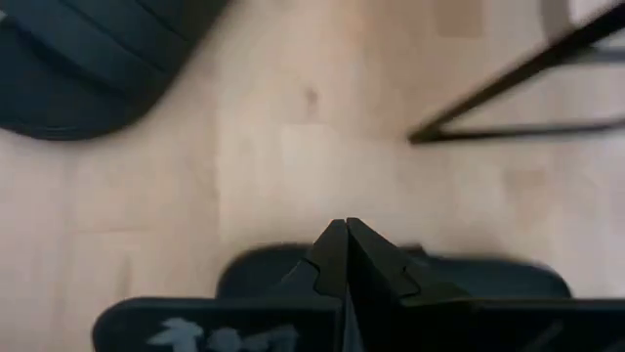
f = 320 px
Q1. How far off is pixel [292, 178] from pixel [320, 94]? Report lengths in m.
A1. About 0.072 metres.

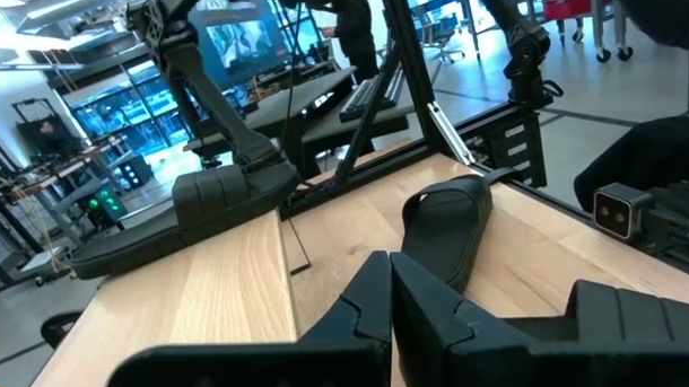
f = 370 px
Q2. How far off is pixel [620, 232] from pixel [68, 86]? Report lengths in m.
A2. About 5.554 metres.

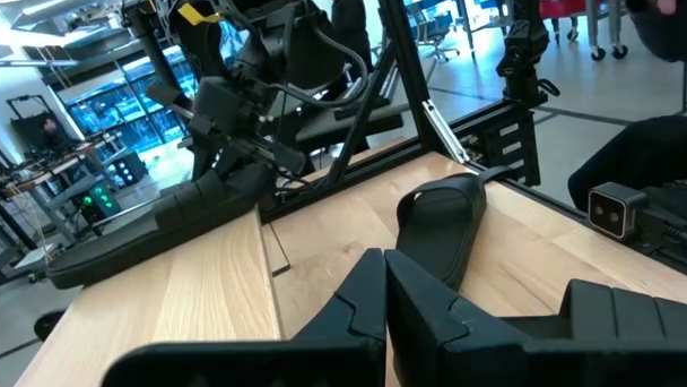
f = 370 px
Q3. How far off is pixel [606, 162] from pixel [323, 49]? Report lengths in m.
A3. About 0.706 metres.

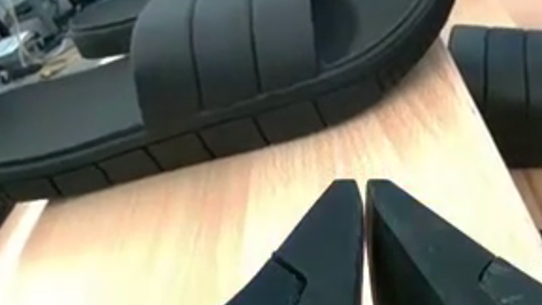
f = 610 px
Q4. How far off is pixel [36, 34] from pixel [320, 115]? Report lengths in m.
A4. About 4.406 metres.

